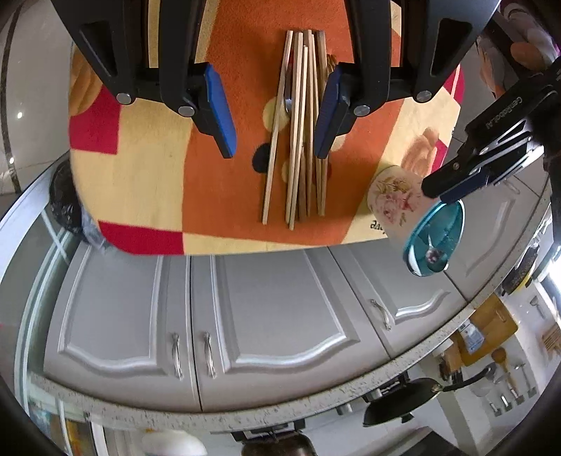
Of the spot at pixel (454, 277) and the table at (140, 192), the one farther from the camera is the spot at pixel (454, 277).
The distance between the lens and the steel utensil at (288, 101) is 0.208 m.
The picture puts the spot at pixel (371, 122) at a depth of 0.249 m.
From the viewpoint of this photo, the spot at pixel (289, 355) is 0.389 m away.
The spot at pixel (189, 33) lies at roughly 0.041 m from the camera.
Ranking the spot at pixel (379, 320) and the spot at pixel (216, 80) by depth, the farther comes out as the spot at pixel (379, 320).
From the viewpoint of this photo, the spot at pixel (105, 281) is 0.436 m away.
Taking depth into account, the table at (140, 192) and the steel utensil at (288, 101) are 0.199 m apart.
